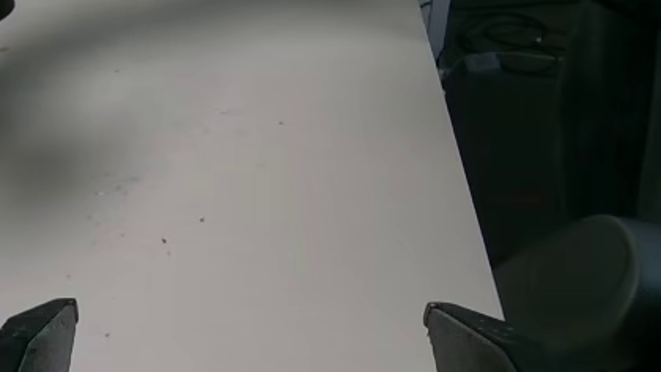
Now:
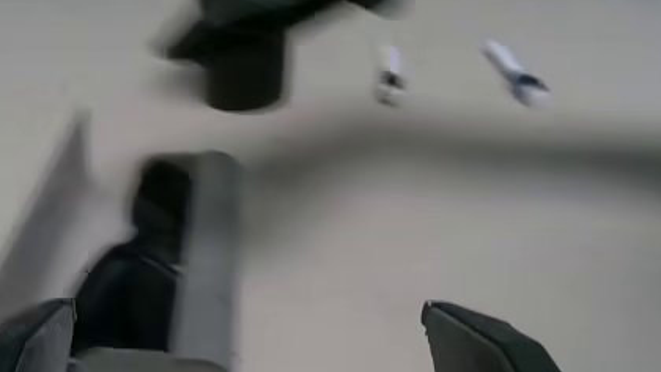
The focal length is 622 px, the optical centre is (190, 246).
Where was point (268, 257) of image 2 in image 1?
[3, 165]
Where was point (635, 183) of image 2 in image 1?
[328, 11]
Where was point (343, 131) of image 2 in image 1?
[69, 25]
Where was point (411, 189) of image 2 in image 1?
[136, 65]
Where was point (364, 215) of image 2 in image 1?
[93, 100]
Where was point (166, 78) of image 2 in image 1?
out of view
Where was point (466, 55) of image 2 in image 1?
out of view
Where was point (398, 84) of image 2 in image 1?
out of view
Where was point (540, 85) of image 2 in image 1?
out of view
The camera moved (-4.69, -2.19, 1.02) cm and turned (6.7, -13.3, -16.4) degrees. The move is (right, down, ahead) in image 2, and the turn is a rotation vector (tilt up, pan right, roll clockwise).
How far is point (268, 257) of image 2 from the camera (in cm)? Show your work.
Match in image 1: (3, 165)
Lens distortion: small
Corrected for the turn = (3, 165) rotated by (-6.7, 13.3, 16.4) degrees = (171, 212)
Disparity in x = 171 − 268 = -97 px
Pixels from centre = 171 − 190 = -19 px
Depth = (focal length × move right − pixels from centre × move ahead) ÷ disparity = (622 × (-4.69) − (-19) × 1.02) ÷ (-97) = (-2917.18 − (-19.38)) ÷ (-97) = -2897.8 ÷ (-97) = 29.9 cm
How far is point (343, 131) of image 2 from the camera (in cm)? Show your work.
Match in image 1: (69, 25)
Lens distortion: small
Corrected for the turn = (69, 25) rotated by (-6.7, 13.3, 16.4) degrees = (269, 101)
Disparity in x = 269 − 343 = -74 px
Pixels from centre = 269 − 190 = 79 px
Depth = (focal length × move right − pixels from centre × move ahead) ÷ disparity = (622 × (-4.69) − 79 × 1.02) ÷ (-74) = (-2917.18 − 80.58) ÷ (-74) = -2997.76 ÷ (-74) = 40.5 cm
